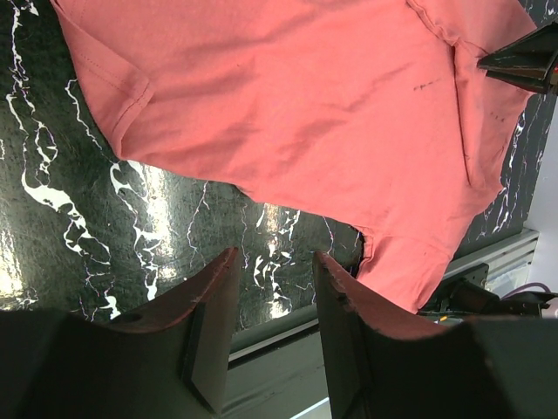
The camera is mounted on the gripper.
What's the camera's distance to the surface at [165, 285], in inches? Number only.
12.0
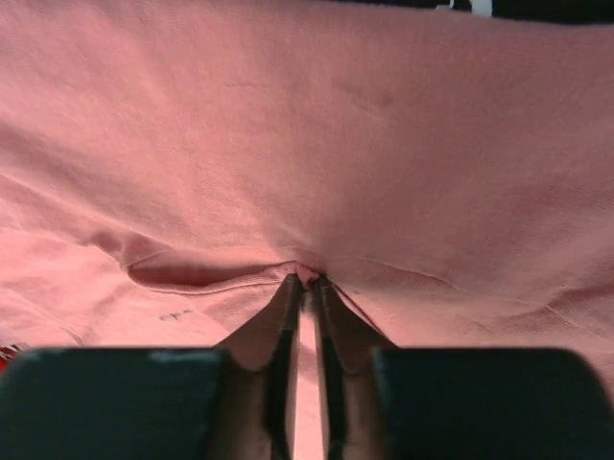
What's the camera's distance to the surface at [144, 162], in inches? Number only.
5.4
